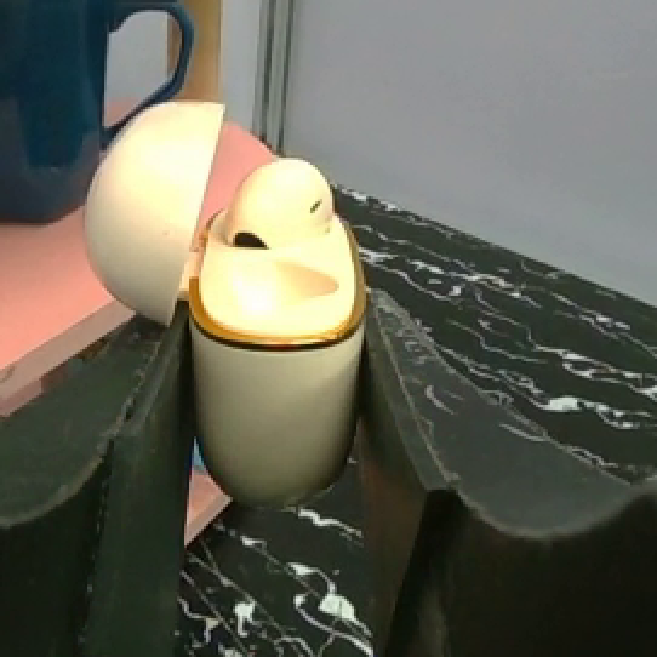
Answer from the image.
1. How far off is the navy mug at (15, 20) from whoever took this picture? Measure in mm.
~381 mm.
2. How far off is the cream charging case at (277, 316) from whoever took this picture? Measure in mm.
~113 mm.
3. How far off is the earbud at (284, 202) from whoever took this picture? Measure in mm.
~125 mm.
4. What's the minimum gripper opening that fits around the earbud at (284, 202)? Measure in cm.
~1.3 cm.
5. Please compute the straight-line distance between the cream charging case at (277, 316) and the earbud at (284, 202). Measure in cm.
~1.8 cm.
